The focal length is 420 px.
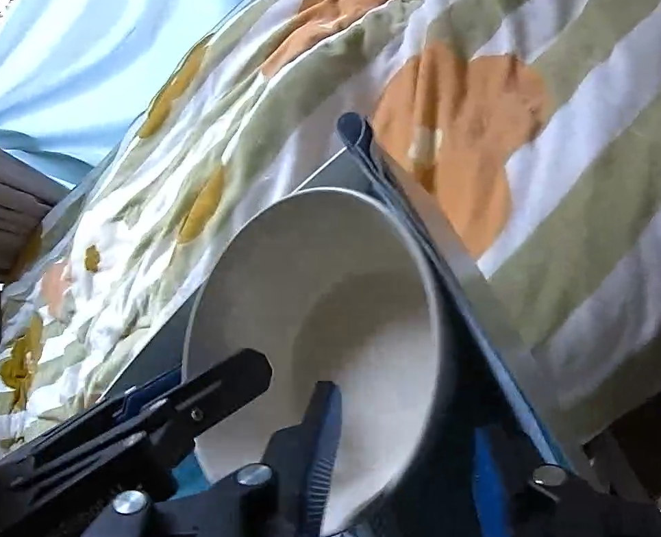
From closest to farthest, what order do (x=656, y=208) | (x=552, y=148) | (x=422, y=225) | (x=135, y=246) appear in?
(x=422, y=225) < (x=656, y=208) < (x=552, y=148) < (x=135, y=246)

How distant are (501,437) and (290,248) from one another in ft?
0.348

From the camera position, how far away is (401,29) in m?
0.491

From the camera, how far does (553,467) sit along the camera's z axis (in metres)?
0.071

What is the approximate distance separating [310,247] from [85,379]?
91.7cm

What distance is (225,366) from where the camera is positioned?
0.143 m

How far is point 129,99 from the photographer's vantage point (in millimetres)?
1207

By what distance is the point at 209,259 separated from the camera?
0.540 meters

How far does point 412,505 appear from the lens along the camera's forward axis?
0.147 meters

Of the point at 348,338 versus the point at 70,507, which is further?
the point at 348,338

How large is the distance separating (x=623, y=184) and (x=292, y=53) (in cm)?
52.7

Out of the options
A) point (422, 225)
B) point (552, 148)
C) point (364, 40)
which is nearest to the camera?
point (422, 225)

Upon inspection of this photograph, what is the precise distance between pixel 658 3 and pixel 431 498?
0.519m

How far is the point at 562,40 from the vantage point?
1.169 ft

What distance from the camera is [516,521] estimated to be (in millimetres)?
63

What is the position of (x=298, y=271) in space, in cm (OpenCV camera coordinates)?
(-1.3, 0.1, 17.0)

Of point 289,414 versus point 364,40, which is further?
point 364,40

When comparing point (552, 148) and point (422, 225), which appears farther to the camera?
point (552, 148)

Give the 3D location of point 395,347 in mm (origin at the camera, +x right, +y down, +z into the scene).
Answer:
(23, 29, 150)

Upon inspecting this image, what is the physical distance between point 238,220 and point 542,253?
0.366 metres

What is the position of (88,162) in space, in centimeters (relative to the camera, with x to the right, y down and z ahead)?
(-90.7, -39.1, 133.3)

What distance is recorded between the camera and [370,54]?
50.0 cm

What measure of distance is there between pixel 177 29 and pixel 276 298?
127.9 cm
